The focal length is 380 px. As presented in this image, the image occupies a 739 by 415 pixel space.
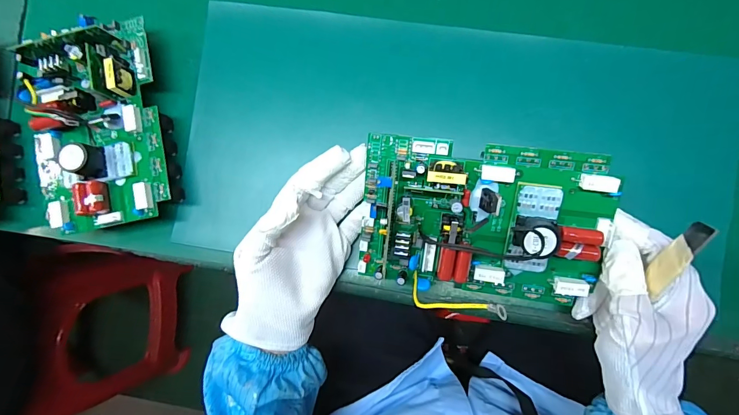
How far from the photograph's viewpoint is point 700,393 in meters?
1.053

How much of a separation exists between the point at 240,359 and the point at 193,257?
0.353ft

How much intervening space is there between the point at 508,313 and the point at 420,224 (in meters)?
0.113

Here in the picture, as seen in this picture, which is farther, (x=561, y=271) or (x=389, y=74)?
(x=389, y=74)

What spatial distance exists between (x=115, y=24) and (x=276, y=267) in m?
0.264

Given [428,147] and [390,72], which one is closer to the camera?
[428,147]

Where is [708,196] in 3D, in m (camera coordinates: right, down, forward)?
(0.280, -0.009, 0.311)

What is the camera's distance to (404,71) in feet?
1.142

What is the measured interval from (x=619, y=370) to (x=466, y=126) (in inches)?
8.56

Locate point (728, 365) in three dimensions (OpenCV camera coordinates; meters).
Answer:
(0.952, 0.419, 0.995)

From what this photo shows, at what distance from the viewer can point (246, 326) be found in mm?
296

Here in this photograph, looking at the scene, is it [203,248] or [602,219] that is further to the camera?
[203,248]

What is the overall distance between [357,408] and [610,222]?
323 mm

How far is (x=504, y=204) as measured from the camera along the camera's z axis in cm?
27.6

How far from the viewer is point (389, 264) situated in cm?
30.5

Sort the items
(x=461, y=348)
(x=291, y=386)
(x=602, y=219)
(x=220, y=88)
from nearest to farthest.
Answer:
(x=602, y=219) < (x=291, y=386) < (x=220, y=88) < (x=461, y=348)

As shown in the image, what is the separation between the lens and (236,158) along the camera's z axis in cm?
34.8

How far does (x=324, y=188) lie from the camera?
303 millimetres

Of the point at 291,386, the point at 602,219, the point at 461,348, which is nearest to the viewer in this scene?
the point at 602,219

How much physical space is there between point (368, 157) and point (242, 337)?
17.5 centimetres

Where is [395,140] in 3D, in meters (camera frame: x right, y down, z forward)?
(0.019, -0.049, 0.277)

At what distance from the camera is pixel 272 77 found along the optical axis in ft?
1.163

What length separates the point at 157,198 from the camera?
320mm
